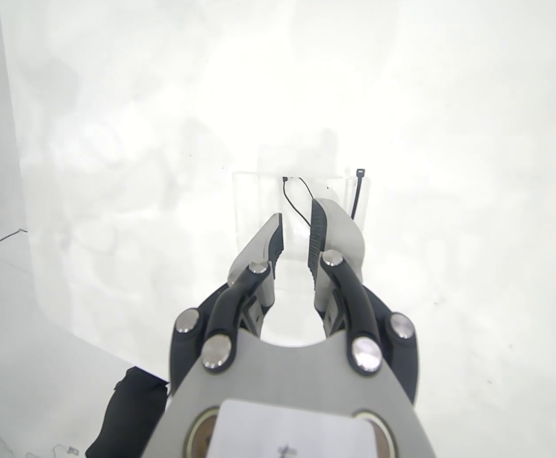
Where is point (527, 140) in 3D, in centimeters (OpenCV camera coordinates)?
(17.3, -6.2, 11.8)

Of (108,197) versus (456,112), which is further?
(108,197)

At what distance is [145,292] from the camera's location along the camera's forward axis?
0.863ft

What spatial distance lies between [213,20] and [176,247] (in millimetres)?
208

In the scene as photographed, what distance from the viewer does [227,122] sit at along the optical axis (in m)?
0.166

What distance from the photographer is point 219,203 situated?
195 mm

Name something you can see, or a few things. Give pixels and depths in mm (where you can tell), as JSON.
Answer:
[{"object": "tabletop", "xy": [434, 127], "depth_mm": 129}, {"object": "clear holder", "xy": [250, 206]}, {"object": "black zip tie", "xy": [357, 194]}]

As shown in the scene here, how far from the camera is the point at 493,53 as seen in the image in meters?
0.107

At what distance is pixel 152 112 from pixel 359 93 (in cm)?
18.0

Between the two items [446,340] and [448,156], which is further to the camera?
[446,340]

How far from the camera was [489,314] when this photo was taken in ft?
0.541

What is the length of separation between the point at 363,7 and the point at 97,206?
1.008 ft

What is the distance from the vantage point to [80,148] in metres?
0.212

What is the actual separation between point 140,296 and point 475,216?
1.179ft

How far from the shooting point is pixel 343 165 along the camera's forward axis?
15.4 centimetres

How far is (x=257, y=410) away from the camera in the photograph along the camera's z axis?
0.054 meters

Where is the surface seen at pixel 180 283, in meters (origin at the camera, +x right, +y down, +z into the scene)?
(-0.112, 0.061, 0.244)

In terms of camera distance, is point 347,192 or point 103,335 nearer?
point 347,192
